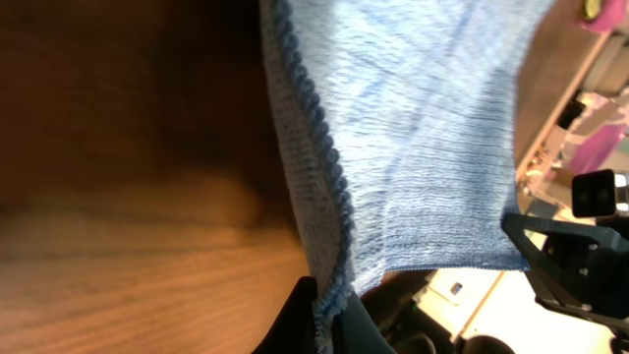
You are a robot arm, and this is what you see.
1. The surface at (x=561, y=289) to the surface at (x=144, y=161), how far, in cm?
Roughly 29.3 cm in a straight line.
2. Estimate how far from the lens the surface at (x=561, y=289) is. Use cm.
Looks like 24.0 cm.
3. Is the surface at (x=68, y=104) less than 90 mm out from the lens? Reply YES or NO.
YES
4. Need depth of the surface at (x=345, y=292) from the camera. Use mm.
Roughly 75 mm from the viewpoint.
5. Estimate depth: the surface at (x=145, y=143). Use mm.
The surface at (x=145, y=143) sits about 80 mm away.
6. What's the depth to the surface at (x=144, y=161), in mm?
It's about 82 mm away.
